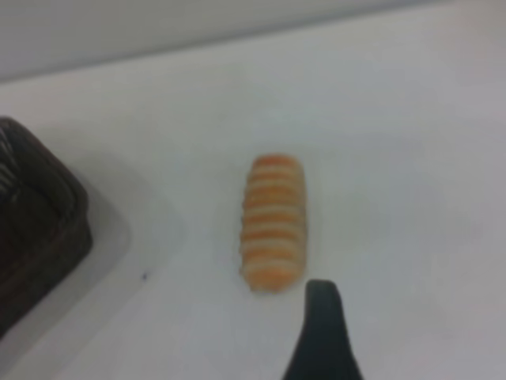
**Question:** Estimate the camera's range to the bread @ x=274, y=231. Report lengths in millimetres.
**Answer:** Looks like 443 mm.

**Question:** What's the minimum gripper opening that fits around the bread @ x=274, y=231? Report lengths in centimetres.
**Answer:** I'd say 6 cm.

